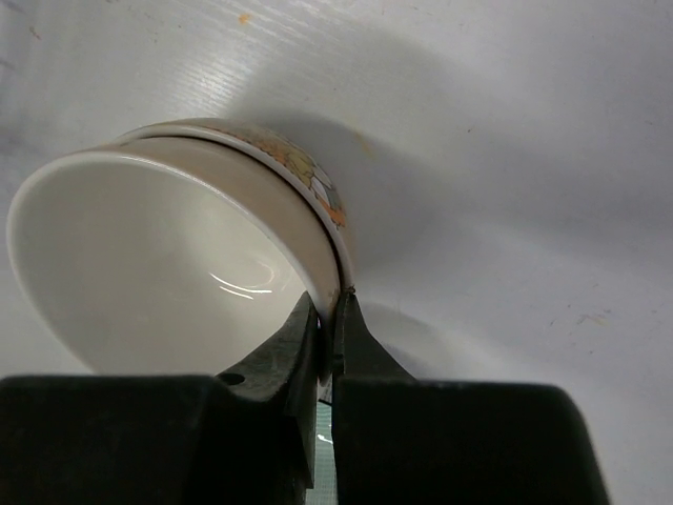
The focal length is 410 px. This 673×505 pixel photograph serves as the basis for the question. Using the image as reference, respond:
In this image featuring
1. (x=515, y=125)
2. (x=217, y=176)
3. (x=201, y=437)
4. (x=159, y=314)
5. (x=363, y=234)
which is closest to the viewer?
(x=201, y=437)

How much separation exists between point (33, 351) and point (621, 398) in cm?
43.6

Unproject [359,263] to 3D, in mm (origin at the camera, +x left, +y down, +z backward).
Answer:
(-7, 7, -220)

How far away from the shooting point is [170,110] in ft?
0.65

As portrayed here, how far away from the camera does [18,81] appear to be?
0.21 m

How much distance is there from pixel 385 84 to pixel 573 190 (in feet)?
0.30

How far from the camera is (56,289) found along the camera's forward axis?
157mm

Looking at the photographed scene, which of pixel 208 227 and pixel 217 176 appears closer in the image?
pixel 217 176

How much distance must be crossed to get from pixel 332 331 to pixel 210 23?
0.478 feet

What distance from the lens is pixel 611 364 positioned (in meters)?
0.22

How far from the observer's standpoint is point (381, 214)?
202 mm

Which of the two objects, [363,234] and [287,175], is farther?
[363,234]

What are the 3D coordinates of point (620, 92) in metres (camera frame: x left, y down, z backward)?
(-0.102, -0.059, -0.152)

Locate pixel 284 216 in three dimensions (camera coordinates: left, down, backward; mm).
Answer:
(18, -10, -125)

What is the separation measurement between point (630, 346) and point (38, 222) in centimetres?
26.4

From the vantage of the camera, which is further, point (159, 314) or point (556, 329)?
point (556, 329)

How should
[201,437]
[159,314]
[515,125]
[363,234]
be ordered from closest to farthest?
1. [201,437]
2. [515,125]
3. [159,314]
4. [363,234]

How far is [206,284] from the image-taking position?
7.85 inches

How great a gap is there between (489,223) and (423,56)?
7.9 cm

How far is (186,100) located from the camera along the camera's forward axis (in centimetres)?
19.4

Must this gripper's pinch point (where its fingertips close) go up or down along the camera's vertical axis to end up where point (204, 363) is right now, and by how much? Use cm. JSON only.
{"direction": "down", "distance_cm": 3.3}

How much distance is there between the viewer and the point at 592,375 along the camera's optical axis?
22.3 cm

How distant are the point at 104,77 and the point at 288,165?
5.02 inches

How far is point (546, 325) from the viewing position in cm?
21.3

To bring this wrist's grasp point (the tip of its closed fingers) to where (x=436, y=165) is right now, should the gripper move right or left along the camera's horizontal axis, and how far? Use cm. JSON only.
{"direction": "right", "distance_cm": 4.6}

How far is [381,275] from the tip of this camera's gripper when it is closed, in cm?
7.6

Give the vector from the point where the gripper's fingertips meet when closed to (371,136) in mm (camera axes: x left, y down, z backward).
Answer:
(-17, -69, -33)
